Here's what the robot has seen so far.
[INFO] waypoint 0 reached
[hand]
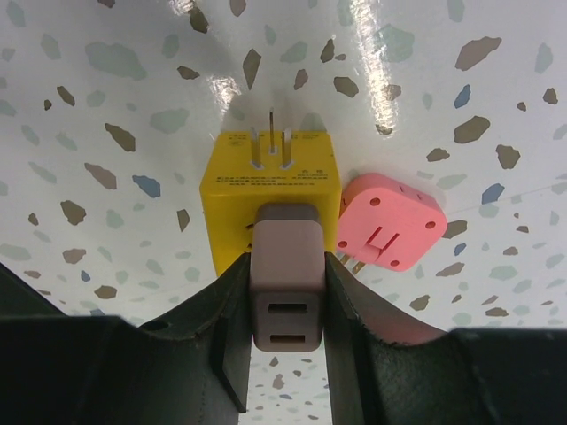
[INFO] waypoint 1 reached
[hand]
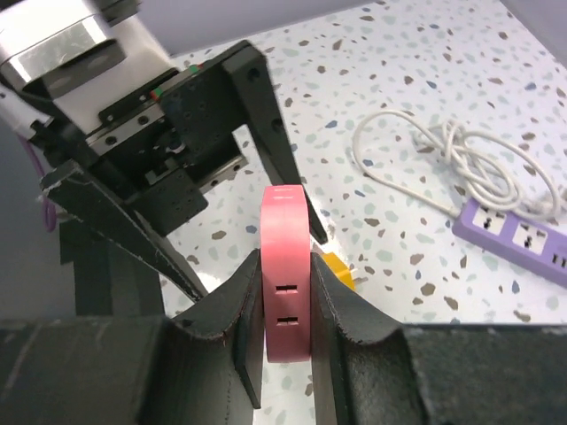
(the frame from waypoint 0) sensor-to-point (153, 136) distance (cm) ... 18.8
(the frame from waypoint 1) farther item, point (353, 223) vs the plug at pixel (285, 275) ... point (353, 223)
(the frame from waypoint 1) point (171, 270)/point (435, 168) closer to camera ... point (171, 270)
